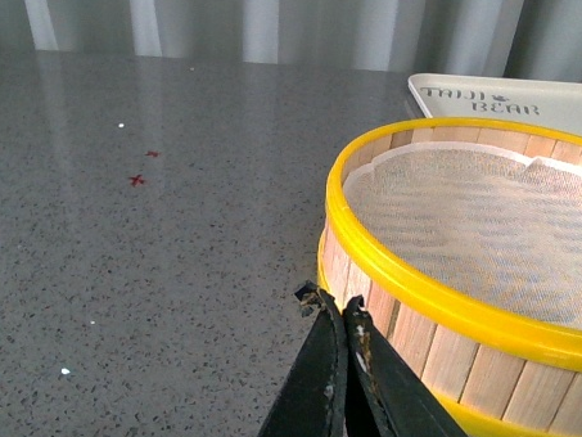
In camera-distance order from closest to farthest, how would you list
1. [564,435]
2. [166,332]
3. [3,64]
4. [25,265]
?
1. [564,435]
2. [166,332]
3. [25,265]
4. [3,64]

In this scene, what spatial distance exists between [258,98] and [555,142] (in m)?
0.33

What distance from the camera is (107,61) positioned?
0.68 metres

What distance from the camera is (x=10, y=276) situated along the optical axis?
0.29m

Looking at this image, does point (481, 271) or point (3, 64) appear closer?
point (481, 271)

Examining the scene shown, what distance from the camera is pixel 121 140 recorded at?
45.9 centimetres

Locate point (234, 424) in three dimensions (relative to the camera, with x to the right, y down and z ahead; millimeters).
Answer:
(-24, 88, 218)

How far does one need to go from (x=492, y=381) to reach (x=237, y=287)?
14.7 cm

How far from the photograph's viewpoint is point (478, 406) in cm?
21.4

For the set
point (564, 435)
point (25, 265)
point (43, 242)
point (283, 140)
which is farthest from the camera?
point (283, 140)

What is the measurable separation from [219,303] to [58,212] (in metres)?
0.15

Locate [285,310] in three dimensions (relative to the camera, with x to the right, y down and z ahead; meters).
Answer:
(-0.003, 0.050, 0.282)

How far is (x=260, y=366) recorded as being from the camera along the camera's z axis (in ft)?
0.81

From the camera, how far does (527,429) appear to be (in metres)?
0.21

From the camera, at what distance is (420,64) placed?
2.321ft

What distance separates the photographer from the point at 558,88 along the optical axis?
25.94 inches

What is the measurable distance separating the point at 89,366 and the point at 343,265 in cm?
13.0

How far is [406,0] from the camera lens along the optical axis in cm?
64.0

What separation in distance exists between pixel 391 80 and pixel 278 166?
12.50 inches

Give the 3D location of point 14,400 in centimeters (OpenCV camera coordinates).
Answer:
(-12.1, 8.0, 22.2)

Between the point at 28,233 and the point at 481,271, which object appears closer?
the point at 481,271

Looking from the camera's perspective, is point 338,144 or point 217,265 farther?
point 338,144

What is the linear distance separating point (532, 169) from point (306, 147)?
0.633 ft
